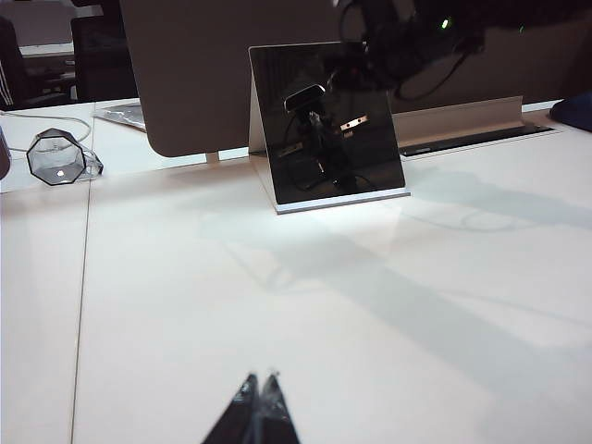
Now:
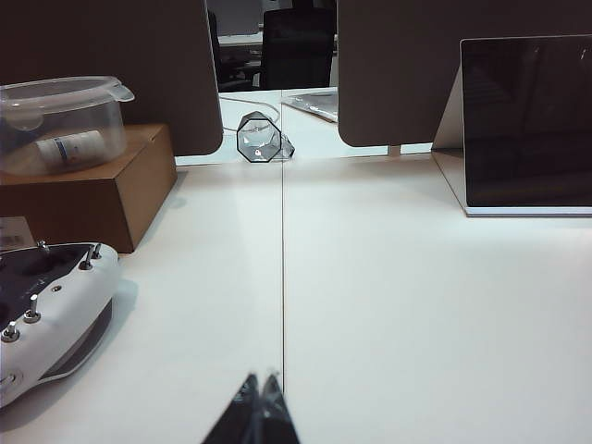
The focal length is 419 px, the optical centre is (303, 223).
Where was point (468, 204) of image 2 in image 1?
[278, 202]
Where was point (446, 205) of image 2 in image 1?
[259, 206]
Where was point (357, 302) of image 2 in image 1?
[163, 318]
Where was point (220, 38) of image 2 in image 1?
[24, 48]
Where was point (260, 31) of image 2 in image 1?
[72, 40]
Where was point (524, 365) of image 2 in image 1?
[317, 343]
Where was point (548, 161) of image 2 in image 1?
[339, 155]
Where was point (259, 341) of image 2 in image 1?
[47, 386]
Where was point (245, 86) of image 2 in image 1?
[61, 100]
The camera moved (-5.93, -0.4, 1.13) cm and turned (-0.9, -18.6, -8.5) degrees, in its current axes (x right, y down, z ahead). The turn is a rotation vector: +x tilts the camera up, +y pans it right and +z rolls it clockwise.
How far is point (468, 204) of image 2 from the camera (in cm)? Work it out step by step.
Same point in image 1: (278, 202)
Lens distortion: small
Corrected for the turn = (278, 202) rotated by (0.9, 18.6, 8.5) degrees = (420, 201)
Shift in x = 420 - 468 = -48 px
Pixels from centre = 420 - 303 = 117 px
Depth = (focal length · move right - pixels from centre · move ahead) / shift = (419 · (-5.93) - 117 · 1.13) / (-48) = (-2484.67 - 132.21) / (-48) = -2616.88 / (-48) = 54.5 cm
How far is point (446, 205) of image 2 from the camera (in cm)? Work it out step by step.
Same point in image 1: (259, 206)
Lens distortion: small
Corrected for the turn = (259, 206) rotated by (0.9, 18.6, 8.5) degrees = (400, 203)
Shift in x = 400 - 446 = -46 px
Pixels from centre = 400 - 303 = 97 px
Depth = (focal length · move right - pixels from centre · move ahead) / shift = (419 · (-5.93) - 97 · 1.13) / (-46) = (-2484.67 - 109.61) / (-46) = -2594.28 / (-46) = 56.4 cm
